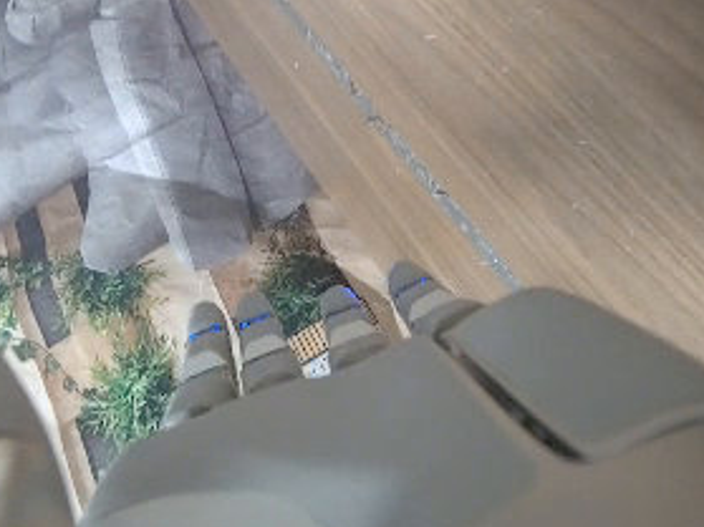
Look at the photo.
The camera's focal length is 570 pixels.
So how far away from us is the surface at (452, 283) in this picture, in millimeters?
Around 401 mm.
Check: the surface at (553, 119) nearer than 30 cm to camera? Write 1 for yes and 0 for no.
1
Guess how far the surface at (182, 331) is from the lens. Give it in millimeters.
I'd estimate 554 mm.
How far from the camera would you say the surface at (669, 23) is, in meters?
Somewhere near 0.143 m.
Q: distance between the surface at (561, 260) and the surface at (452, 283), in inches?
Looks like 5.8 in.
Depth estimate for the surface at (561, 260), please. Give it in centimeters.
25.5 cm or so.
